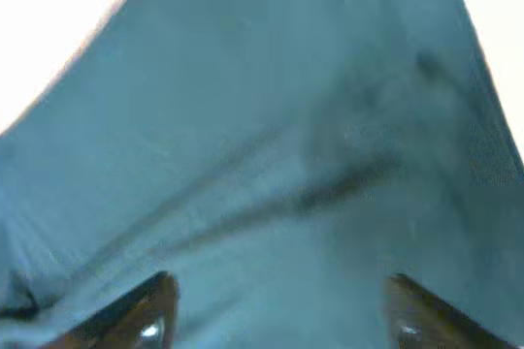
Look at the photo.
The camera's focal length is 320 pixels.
wrist-cam gripper alignment to the dark fabric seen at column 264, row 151 - left by 0.9 cm / up by 0.6 cm
the dark fabric offset from the gripper tips along pointing direction - 10.0 cm
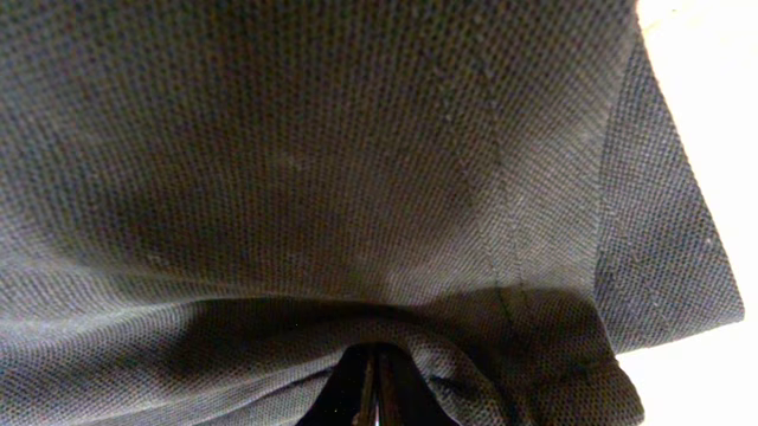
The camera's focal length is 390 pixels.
wrist-cam gripper alignment to the dark fabric seen at column 314, row 178 - left by 0.9 cm / up by 5.1 cm
